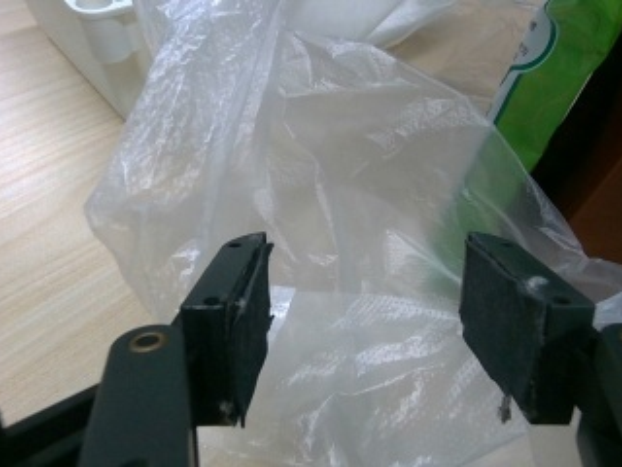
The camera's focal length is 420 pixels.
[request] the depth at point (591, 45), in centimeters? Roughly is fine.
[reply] It's 10 centimeters away.
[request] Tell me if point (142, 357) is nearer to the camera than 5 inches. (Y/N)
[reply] Y
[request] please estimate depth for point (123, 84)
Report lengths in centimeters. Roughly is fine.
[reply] Estimated at 23 centimeters.
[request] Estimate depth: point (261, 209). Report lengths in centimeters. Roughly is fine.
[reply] Maybe 22 centimeters.
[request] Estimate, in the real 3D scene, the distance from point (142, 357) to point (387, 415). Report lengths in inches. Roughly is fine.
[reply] The distance is about 5 inches.
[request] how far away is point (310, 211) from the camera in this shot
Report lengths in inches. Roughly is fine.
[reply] Looks like 9 inches.
